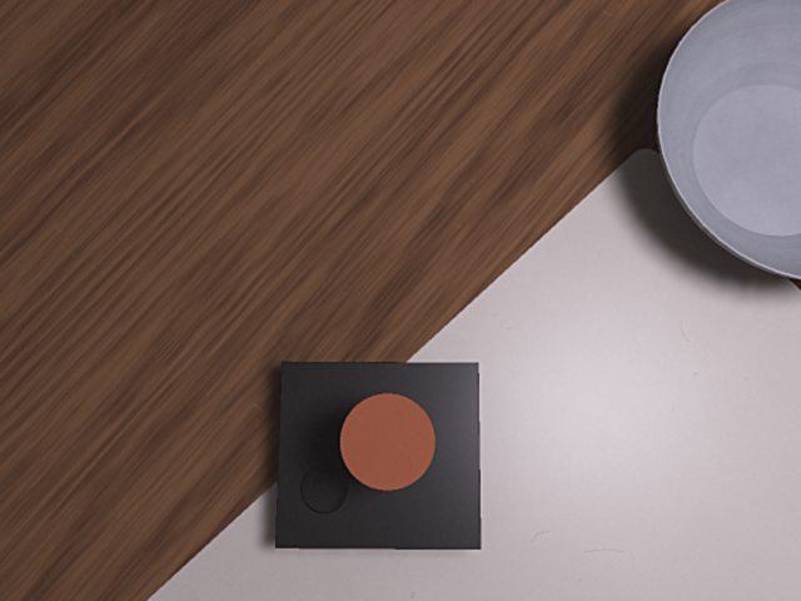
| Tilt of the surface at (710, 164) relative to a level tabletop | 0° |
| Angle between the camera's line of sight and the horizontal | 80° |
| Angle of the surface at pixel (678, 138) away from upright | 46° |
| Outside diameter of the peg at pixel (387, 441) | 4.6 cm |
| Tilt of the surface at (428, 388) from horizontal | 0° |
